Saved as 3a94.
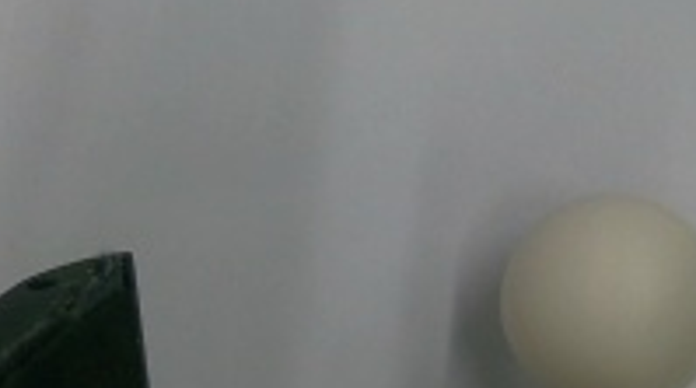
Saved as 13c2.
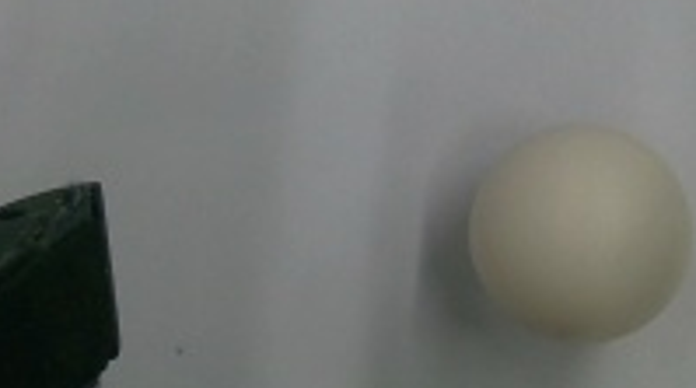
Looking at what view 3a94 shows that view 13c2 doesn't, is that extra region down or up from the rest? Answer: Up
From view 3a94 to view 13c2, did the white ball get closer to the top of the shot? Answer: Yes
